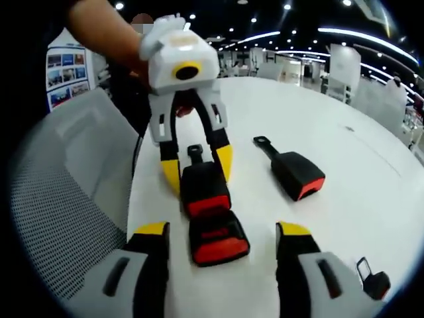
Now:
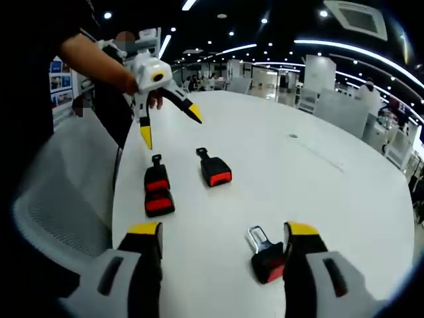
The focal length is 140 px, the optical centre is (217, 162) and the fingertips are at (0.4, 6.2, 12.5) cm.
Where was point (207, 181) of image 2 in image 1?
[287, 189]
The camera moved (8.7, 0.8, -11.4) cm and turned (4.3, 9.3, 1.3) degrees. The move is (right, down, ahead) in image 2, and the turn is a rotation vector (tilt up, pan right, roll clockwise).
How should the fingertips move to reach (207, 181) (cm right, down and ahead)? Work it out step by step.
In image 1: (287, 189)
Lens distortion: too large to triangulate
Estimated depth ≈ 27.7 cm
Right of the camera ≈ -1.9 cm
Down from the camera ≈ 3.9 cm
From the fingertips = (right, down, depth) − fingertips = (-1.9, 3.9, 27.7) − (0.4, 6.2, 12.5) = (-2.3, -2.3, 15.2) cm
Between the fingers? no
